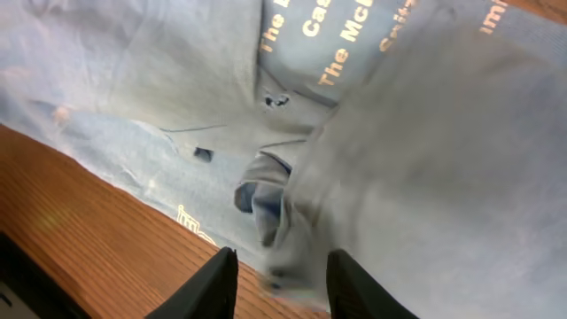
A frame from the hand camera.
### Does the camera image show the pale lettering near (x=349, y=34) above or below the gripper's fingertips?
above

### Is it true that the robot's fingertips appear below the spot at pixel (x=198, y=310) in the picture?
no

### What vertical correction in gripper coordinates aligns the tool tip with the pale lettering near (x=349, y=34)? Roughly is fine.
7 cm up

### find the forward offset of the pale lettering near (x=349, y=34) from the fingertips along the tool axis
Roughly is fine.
8 cm

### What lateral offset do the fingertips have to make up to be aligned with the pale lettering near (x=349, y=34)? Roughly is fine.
3 cm right

